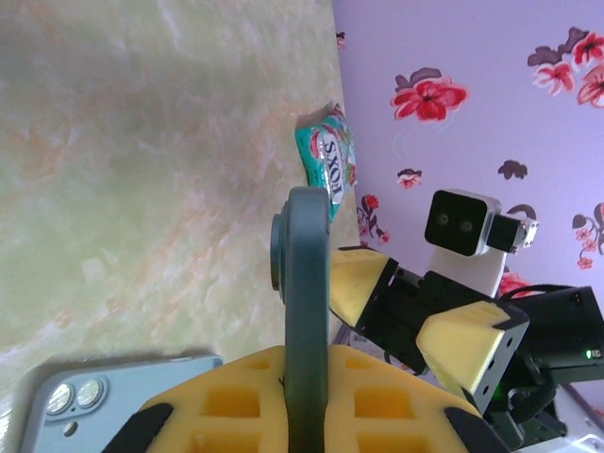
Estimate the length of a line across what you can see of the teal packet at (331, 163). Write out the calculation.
Actual size ≈ 13.0 cm
Edge pixels: (316, 113), (342, 200)
Size in pixels = sqrt((342 - 316)^2 + (200 - 113)^2) = 91 px
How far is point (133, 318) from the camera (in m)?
0.242
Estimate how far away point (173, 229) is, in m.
0.275
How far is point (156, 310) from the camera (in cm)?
25.9
